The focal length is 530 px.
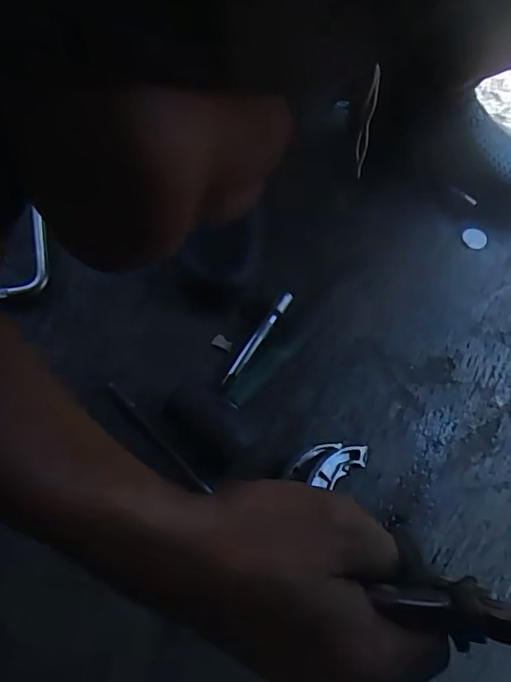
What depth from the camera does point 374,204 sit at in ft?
2.09

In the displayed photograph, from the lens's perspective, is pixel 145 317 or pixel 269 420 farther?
pixel 145 317

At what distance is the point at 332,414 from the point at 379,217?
254mm

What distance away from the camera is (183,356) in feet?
1.84

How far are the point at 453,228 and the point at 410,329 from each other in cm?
14.5

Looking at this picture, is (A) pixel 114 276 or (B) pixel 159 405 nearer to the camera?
(B) pixel 159 405

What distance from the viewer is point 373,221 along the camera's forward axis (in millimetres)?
634

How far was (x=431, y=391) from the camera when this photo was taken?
1.841 feet

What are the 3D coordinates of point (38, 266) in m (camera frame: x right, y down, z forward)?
(-0.236, -0.081, 0.572)

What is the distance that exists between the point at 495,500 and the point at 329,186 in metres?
0.39

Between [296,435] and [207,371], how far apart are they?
0.11 meters

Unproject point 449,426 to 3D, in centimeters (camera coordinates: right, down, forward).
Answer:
(20.1, 8.8, 54.6)

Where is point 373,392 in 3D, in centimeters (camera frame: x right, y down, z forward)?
(12.4, 5.4, 55.4)

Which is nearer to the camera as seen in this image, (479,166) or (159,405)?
(159,405)

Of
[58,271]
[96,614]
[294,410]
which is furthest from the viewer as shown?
[58,271]

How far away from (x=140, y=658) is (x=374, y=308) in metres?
0.41

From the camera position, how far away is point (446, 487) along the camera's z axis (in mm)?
520

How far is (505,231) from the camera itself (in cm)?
62.7

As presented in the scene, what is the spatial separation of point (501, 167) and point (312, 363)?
1.077 feet

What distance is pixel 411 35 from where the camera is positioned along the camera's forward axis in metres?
0.60

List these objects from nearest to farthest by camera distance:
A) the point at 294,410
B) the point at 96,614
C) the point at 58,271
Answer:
the point at 96,614 → the point at 294,410 → the point at 58,271

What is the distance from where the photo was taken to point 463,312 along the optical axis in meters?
0.59

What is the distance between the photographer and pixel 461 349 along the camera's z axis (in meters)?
0.58
